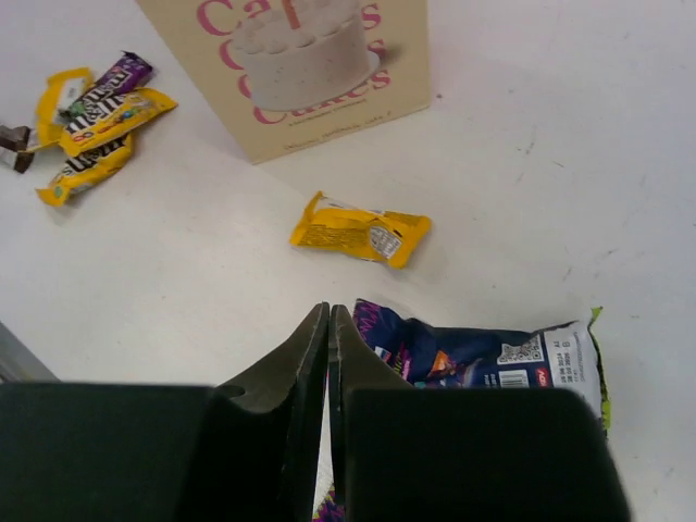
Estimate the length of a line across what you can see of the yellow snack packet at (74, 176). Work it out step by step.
Actual size ≈ 12.6 cm
Opposite edges: (40, 197), (133, 141)
Apparent size = sqrt((133 - 40)^2 + (197 - 141)^2) = 109 px
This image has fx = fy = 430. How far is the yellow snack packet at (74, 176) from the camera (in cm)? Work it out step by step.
Depth = focal length * actual size / apparent size = 430 * 12.6 / 109 = 49.7 cm
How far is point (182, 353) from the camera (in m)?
0.431
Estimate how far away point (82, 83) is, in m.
0.555
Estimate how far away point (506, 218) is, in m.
0.407
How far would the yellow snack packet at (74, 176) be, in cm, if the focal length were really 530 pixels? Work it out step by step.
Depth = focal length * actual size / apparent size = 530 * 12.6 / 109 = 61.3 cm
